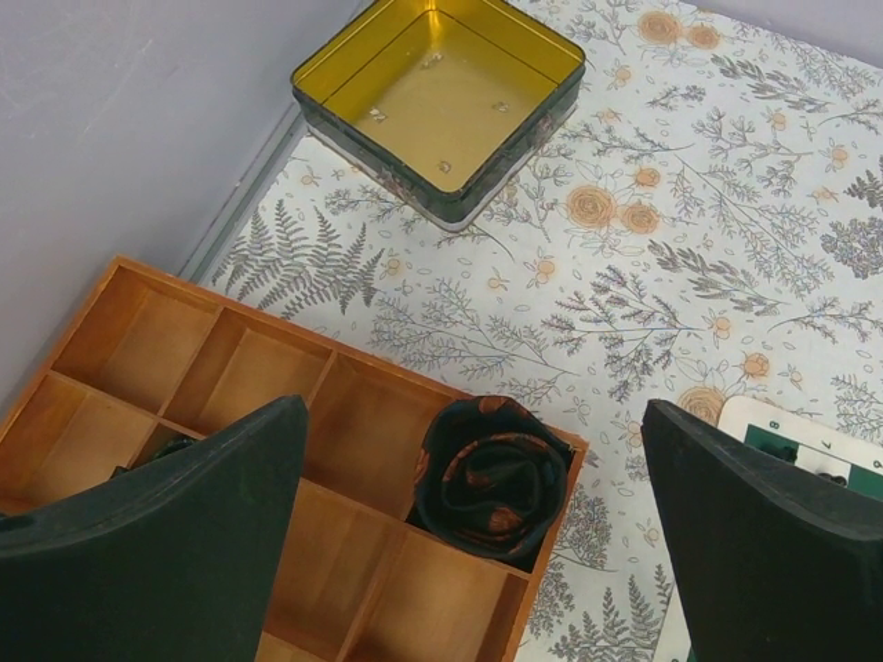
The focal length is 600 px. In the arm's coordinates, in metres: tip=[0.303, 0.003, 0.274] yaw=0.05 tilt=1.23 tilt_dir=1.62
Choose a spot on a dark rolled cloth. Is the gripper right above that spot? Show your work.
Dark rolled cloth: at (493, 476)
Going straight down, the gripper lands at: (478, 495)
Gap right in the picture ≈ 0.009 m
Gap up in the picture ≈ 0.011 m
Picture right, in the arm's axes = (cos(yaw), sin(yaw)) = (cos(0.05), sin(0.05)) = (0.999, 0.050)
Picture up, in the arm's axes = (-sin(yaw), cos(yaw)) = (-0.050, 0.999)
Move = gap right × picture right + gap up × picture up = 0.009 × (0.999, 0.050) + 0.011 × (-0.050, 0.999) = (0.008, 0.011) m
New position = tip + move = (0.303, 0.003) + (0.008, 0.011) = (0.311, 0.014) m
Length of the move = √(0.008² + 0.011²) = 0.014 m
Lined up (within 0.02 m)? 0.014 < 0.02, so yes
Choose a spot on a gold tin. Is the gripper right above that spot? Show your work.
Gold tin: at (443, 97)
Going straight down, the gripper lands at: (478, 495)
Gap right in the picture ≈ -0.031 m
Gap up in the picture ≈ 0.335 m
Picture right, in the arm's axes = (cos(yaw), sin(yaw)) = (cos(0.05), sin(0.05)) = (0.999, 0.050)
Picture up, in the arm's axes = (-sin(yaw), cos(yaw)) = (-0.050, 0.999)
Move = gap right × picture right + gap up × picture up = -0.031 × (0.999, 0.050) + 0.335 × (-0.050, 0.999) = (-0.048, 0.333) m
New position = tip + move = (0.303, 0.003) + (-0.048, 0.333) = (0.255, 0.336) m
Length of the move = √((-0.048)² + 0.333²) = 0.336 m
Lined up (within 0.02 m)? 0.336 ≥ 0.02, so no
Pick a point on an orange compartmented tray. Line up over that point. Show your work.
Orange compartmented tray: at (243, 373)
Going straight down, the gripper lands at: (478, 495)
Gap right in the picture ≈ -0.170 m
Gap up in the picture ≈ 0.089 m
Picture right, in the arm's axes = (cos(yaw), sin(yaw)) = (cos(0.05), sin(0.05)) = (0.999, 0.050)
Picture up, in the arm's axes = (-sin(yaw), cos(yaw)) = (-0.050, 0.999)
Move = gap right × picture right + gap up × picture up = -0.170 × (0.999, 0.050) + 0.089 × (-0.050, 0.999) = (-0.174, 0.080) m
New position = tip + move = (0.303, 0.003) + (-0.174, 0.080) = (0.129, 0.083) m
Length of the move = √((-0.174)² + 0.080²) = 0.192 m
Lined up already (within 0.02 m)? 0.192 ≥ 0.02, so no
